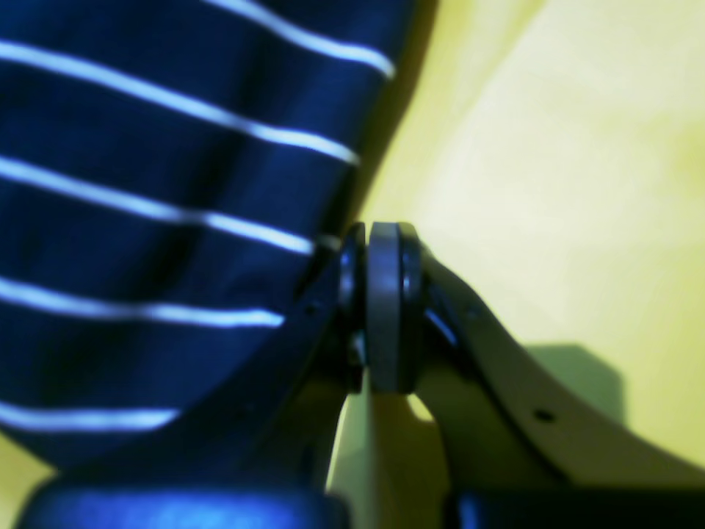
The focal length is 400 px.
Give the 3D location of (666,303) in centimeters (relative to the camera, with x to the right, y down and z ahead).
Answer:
(8.4, 1.1, 10.1)

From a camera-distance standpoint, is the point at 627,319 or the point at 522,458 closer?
the point at 522,458

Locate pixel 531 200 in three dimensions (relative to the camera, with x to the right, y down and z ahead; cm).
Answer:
(5.2, -1.9, 11.3)

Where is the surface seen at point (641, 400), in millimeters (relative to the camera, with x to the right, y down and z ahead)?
(76, 36, 99)

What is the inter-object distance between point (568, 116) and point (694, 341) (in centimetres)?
7.1

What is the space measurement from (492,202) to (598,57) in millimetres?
54

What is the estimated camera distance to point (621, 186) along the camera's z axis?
10.7cm

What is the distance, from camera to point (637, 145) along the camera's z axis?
0.11 m

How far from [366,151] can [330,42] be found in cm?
3.5

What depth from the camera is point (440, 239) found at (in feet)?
0.39

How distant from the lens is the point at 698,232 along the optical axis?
0.330 feet

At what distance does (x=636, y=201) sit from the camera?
0.11 m

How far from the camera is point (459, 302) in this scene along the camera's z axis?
8.3 centimetres

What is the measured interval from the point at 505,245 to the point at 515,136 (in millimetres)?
34

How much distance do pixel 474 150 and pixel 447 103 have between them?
1.9 cm

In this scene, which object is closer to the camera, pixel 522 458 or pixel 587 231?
pixel 522 458

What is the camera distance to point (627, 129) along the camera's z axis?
0.358 ft

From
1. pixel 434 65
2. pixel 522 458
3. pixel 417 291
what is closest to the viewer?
pixel 522 458

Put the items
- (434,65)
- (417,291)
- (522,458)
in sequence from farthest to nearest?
1. (434,65)
2. (417,291)
3. (522,458)

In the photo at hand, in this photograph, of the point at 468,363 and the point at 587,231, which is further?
the point at 587,231

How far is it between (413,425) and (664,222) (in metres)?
0.09

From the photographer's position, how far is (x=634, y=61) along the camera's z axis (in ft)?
0.36

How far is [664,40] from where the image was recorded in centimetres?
11.0
